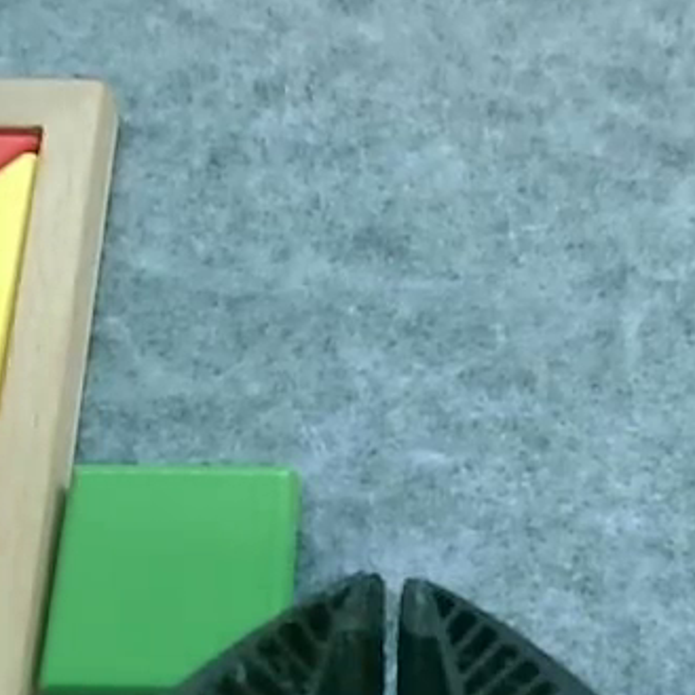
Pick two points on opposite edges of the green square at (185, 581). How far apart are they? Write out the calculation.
Real span ≈ 3.6 cm
Endpoints: (55, 579), (292, 584)
Apparent span = √((292 − 55)² + (584 − 579)²) = 237 px
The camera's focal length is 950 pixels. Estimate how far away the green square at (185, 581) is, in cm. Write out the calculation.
Distance = focal length × real span / apparent span = 950 × 3.6 / 237 = 14.4 cm
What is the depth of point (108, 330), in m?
0.166
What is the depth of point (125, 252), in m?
0.171
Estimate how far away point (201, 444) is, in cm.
16.0
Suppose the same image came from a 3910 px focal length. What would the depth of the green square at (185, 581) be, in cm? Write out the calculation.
Distance = focal length × real span / apparent span = 3910 × 3.6 / 237 = 59.4 cm
